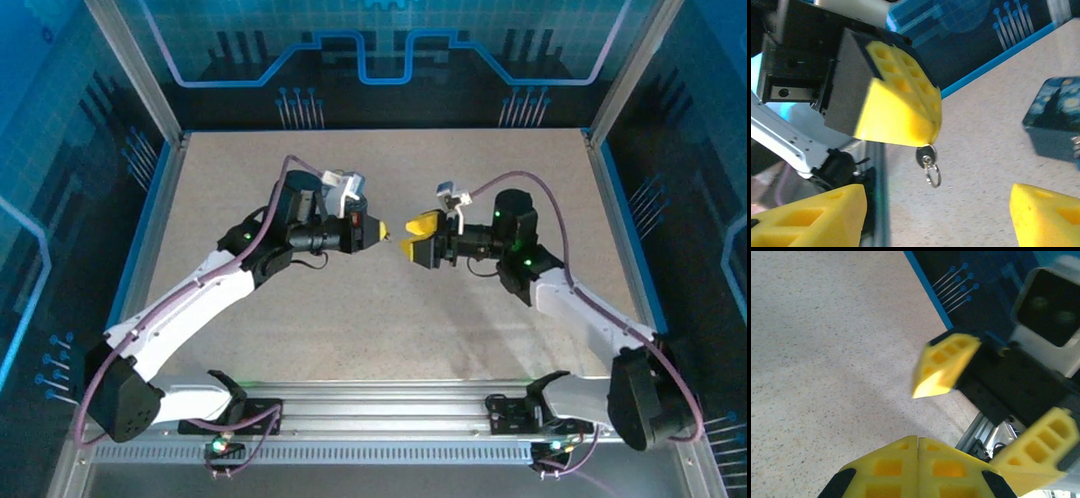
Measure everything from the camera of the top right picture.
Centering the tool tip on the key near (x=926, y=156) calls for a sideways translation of 5 millimetres to the left.
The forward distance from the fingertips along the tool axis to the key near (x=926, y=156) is 27 millimetres.
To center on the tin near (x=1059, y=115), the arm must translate right.
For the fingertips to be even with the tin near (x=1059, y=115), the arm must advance 230 millimetres.
